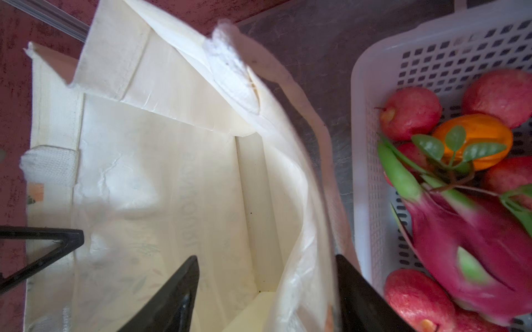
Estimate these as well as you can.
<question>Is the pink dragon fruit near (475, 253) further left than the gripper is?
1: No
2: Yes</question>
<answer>1</answer>
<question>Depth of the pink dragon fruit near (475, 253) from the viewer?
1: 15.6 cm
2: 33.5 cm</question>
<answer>1</answer>
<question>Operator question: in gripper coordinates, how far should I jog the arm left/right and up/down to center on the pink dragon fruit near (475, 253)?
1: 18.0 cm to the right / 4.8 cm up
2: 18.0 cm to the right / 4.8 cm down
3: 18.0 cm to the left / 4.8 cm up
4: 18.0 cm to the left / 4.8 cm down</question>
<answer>2</answer>
